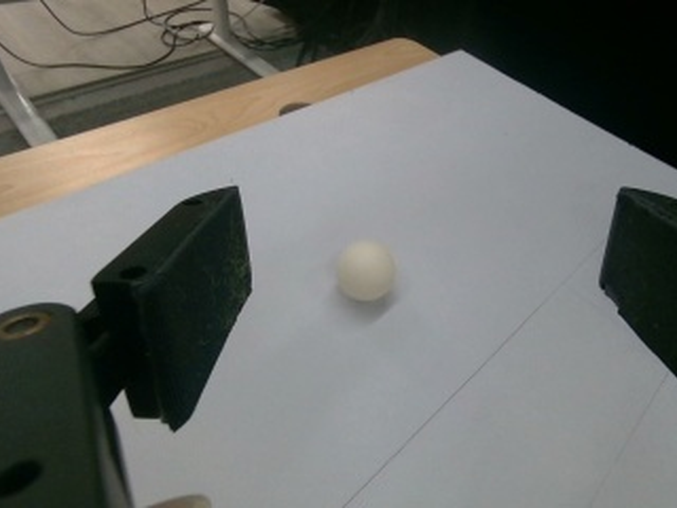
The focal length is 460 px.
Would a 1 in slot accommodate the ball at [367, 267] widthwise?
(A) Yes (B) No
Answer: (B)
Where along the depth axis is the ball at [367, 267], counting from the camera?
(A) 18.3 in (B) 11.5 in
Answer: (B)
